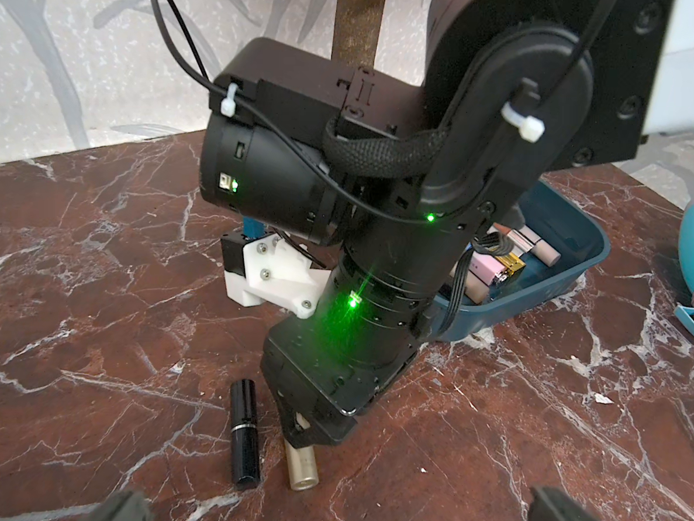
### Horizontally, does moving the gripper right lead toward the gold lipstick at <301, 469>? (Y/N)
N

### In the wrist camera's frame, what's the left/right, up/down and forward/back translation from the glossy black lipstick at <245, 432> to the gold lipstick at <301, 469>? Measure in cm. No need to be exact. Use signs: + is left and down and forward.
[-4, +2, -1]

